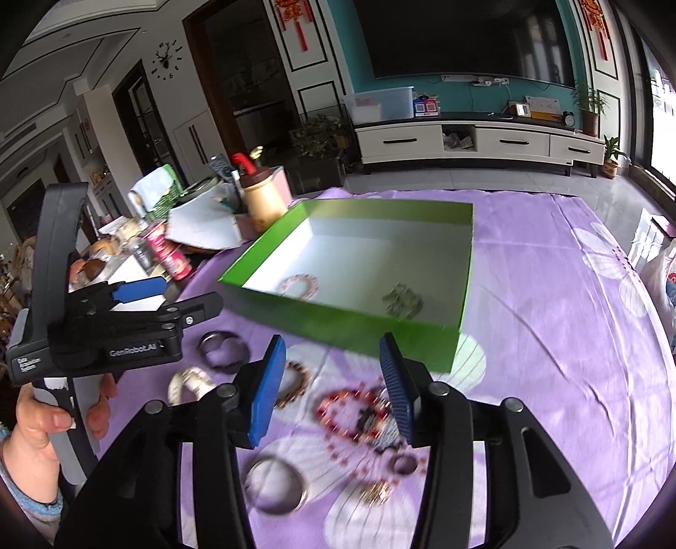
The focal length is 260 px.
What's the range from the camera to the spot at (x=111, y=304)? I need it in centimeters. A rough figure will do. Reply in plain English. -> The camera sees the spot at (x=111, y=304) at a depth of 16 cm.
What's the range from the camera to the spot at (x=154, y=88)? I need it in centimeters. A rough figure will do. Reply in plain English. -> The camera sees the spot at (x=154, y=88) at a depth of 187 cm.
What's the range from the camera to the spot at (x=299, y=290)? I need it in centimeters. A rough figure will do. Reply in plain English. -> The camera sees the spot at (x=299, y=290) at a depth of 36 cm.
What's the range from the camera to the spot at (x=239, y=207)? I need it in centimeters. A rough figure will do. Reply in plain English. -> The camera sees the spot at (x=239, y=207) at a depth of 51 cm.
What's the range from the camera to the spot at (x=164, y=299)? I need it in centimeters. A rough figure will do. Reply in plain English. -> The camera sees the spot at (x=164, y=299) at a depth of 45 cm.
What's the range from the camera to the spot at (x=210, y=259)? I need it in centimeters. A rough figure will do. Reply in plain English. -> The camera sees the spot at (x=210, y=259) at a depth of 52 cm.
